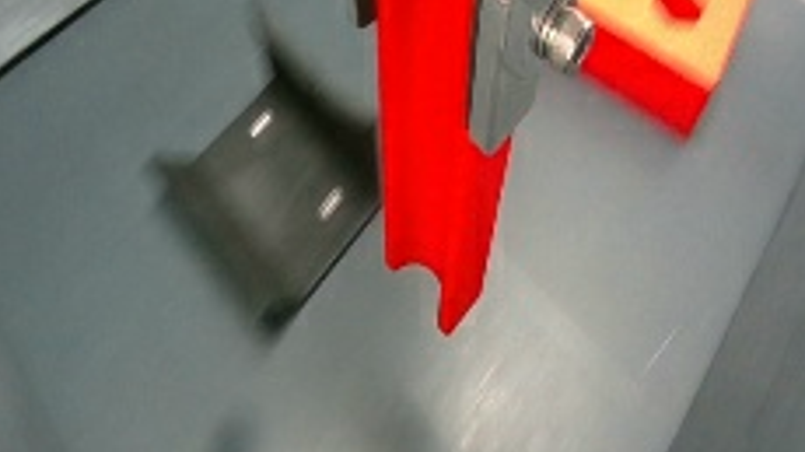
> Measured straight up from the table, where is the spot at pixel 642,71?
It's 0.032 metres up.
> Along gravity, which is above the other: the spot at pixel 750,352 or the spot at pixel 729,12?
The spot at pixel 729,12 is higher.
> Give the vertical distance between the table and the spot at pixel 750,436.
It's 0.036 metres up.
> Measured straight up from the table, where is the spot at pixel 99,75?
Its height is 0.000 metres.
